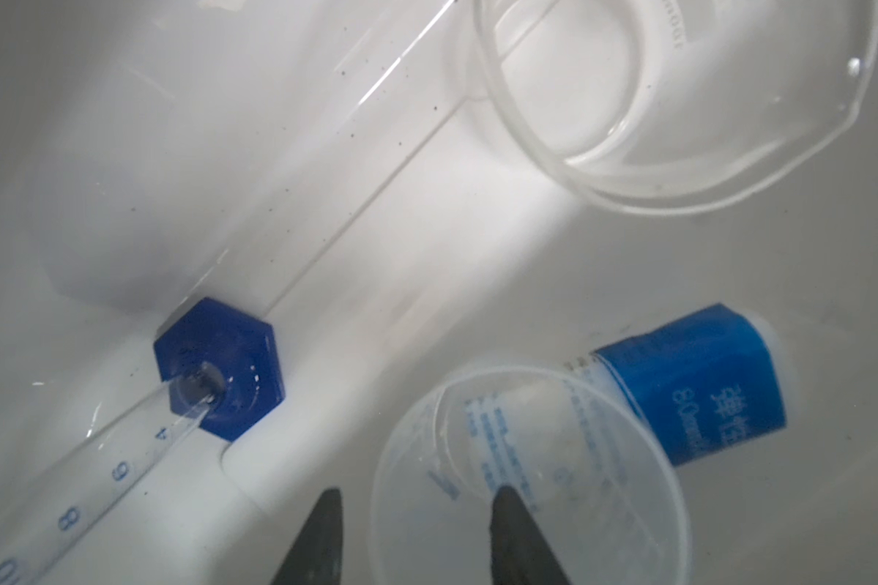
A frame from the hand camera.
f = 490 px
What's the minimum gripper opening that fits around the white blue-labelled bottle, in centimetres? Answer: around 3.6 cm
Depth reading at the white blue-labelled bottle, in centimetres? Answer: around 12.0 cm
